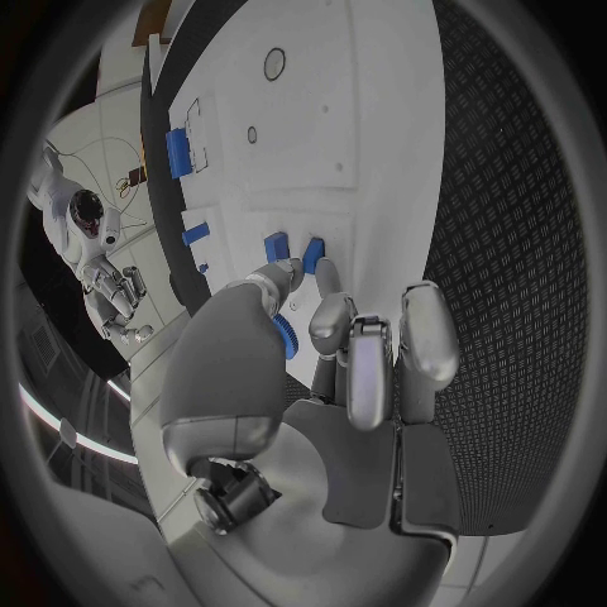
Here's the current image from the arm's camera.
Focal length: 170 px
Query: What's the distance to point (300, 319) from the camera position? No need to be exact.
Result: Approximately 194 millimetres.
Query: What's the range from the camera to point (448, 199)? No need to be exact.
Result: Approximately 73 millimetres.
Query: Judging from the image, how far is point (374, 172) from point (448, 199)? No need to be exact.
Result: Approximately 46 millimetres.
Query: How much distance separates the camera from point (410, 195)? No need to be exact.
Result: Approximately 80 millimetres.
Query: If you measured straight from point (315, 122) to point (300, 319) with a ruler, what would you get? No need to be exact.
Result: Approximately 151 millimetres.
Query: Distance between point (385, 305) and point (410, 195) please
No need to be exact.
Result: Approximately 65 millimetres.
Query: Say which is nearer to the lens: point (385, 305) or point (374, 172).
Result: Point (374, 172).
